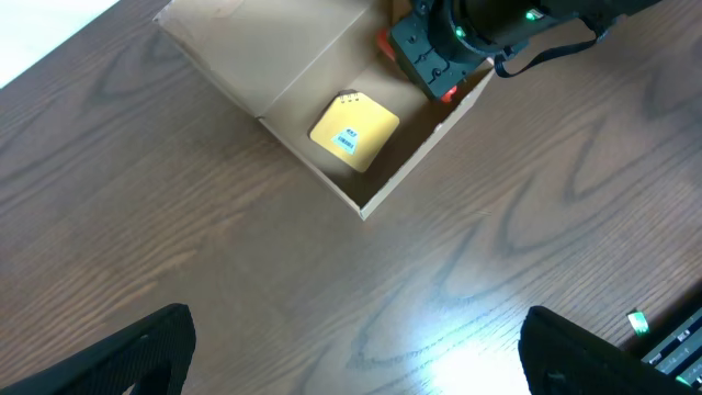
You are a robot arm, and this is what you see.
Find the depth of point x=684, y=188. 39.8 centimeters
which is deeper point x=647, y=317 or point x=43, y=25 point x=43, y=25
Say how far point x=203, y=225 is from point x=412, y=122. 28.3 centimeters
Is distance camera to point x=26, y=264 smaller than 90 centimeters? yes
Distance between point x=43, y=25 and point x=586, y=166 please 71.4 centimeters
